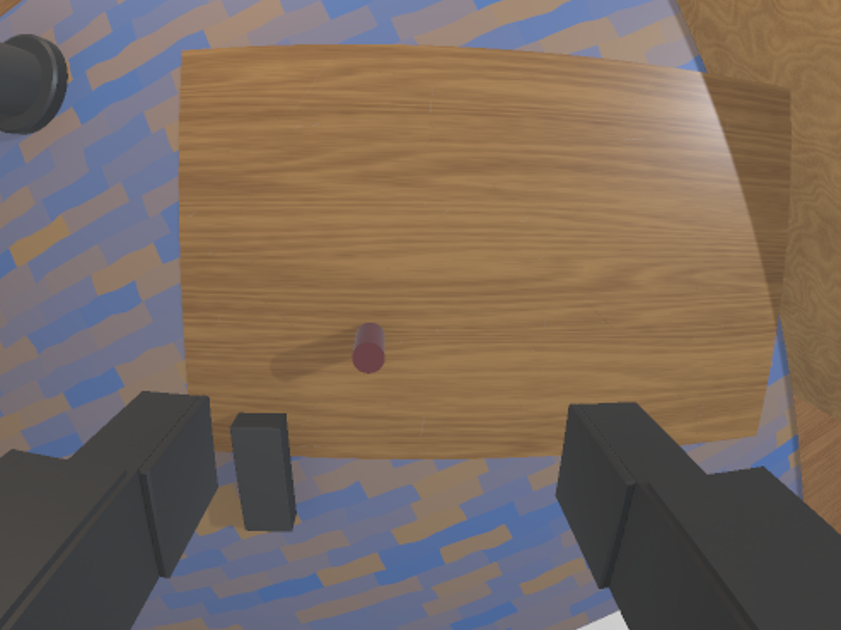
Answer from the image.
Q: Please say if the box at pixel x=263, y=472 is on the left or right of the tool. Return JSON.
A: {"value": "left"}
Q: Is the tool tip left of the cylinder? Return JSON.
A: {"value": false}
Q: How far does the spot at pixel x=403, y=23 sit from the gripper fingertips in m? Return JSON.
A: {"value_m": 0.380}
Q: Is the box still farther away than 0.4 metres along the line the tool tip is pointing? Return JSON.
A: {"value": false}
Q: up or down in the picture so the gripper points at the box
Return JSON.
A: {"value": "down"}
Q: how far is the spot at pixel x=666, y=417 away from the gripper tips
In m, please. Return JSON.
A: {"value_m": 0.449}
